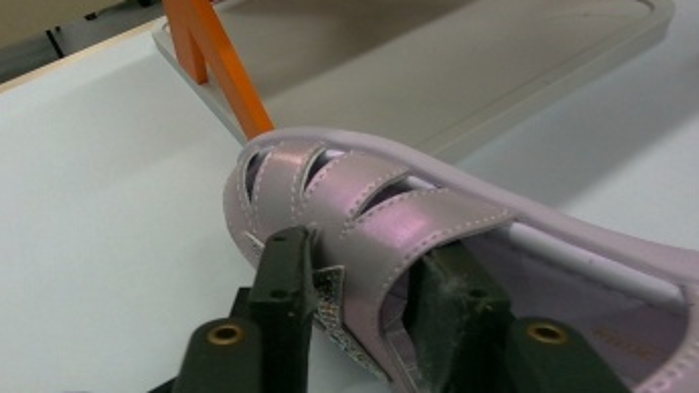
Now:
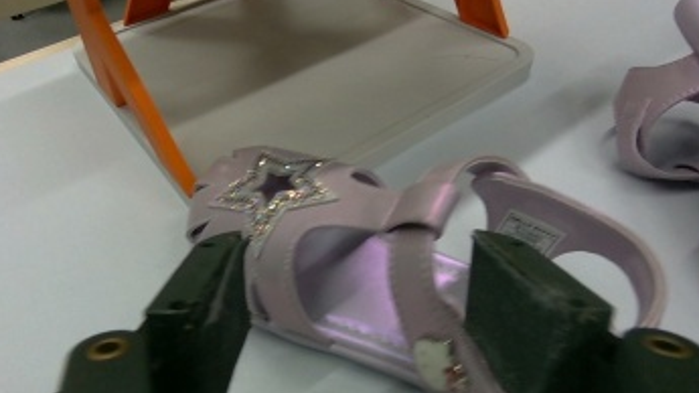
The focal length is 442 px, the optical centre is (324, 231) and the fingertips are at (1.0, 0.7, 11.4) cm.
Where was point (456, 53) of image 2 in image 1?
[573, 12]
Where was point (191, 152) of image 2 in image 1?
[279, 127]
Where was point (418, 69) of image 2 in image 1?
[530, 32]
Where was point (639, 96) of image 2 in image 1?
out of view
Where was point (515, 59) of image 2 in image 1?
[649, 15]
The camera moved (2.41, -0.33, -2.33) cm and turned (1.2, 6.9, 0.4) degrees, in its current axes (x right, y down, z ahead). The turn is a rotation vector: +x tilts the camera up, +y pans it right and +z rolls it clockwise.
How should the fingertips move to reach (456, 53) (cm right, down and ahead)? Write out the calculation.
Match in image 1: (573, 12)
Lens distortion: small
Without the rotation = (573, 12) rotated by (-1.2, -6.9, -0.4) degrees = (504, 34)
Disparity in x = 504 - 456 = 48 px
Pixels from centre = 504 - 324 = 180 px
Depth = (focal length * move right - pixels from centre * move ahead) / disparity = (442 * 2.41 - 180 * (-2.33)) / 48 = (1065.22 - (-419.4)) / 48 = 1484.62 / 48 = 30.9 cm
Right of the camera ≈ 9.4 cm
Down from the camera ≈ -12.6 cm
Offset = (right, down, depth) - fingertips = (9.4, -12.6, 30.9) - (1.0, 0.7, 11.4) = (8.4, -13.3, 19.5) cm
Between the fingers? no
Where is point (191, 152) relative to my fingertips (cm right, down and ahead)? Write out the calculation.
Match in image 1: (279, 127)
Lens distortion: small
Without the rotation = (279, 127) rotated by (-1.2, -6.9, -0.4) degrees = (224, 135)
Disparity in x = 224 - 191 = 33 px
Pixels from centre = 224 - 324 = -100 px
Depth = (focal length * move right - pixels from centre * move ahead) / disparity = (442 * 2.41 - (-100) * (-2.33)) / 33 = (1065.22 - 233) / 33 = 832.22 / 33 = 25.2 cm
Right of the camera = (x - centre x) * depth / focal length = (191 - 324) * 25.2 / 442 = -7.6 cm
Down from the camera = (y - centre y) * depth / focal length = (152 - 231) * 25.2 / 442 = -4.5 cm
Offset = (right, down, depth) - fingertips = (-7.6, -4.5, 25.2) - (1.0, 0.7, 11.4) = (-8.6, -5.2, 13.8) cm
Between the fingers? no
